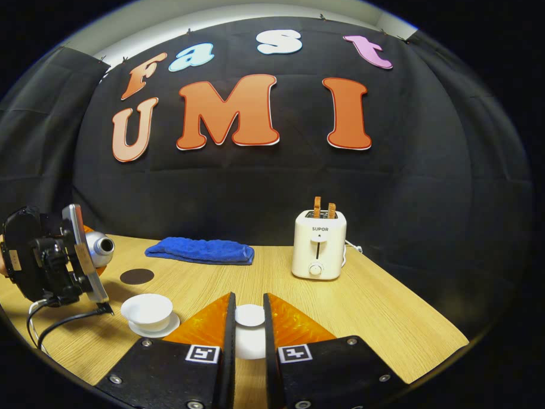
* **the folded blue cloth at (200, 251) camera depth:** 0.567 m
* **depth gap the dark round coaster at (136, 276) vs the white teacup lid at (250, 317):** 0.273 m
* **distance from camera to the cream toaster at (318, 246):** 0.400 m
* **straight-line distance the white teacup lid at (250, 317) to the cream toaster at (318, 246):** 0.314 m
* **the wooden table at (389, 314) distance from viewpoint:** 0.241 m
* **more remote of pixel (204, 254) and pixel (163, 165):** pixel (163, 165)
